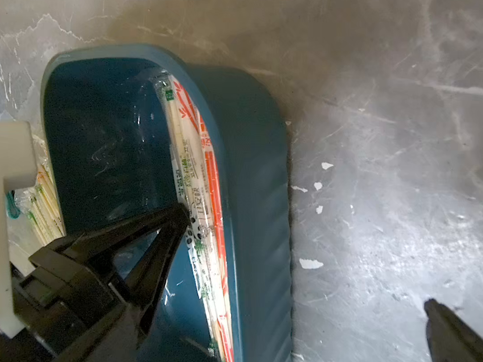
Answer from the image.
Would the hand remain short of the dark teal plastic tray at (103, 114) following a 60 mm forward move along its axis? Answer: Yes.
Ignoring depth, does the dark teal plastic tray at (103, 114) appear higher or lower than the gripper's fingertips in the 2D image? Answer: Higher.
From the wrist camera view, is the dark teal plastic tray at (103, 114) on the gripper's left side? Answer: Yes.
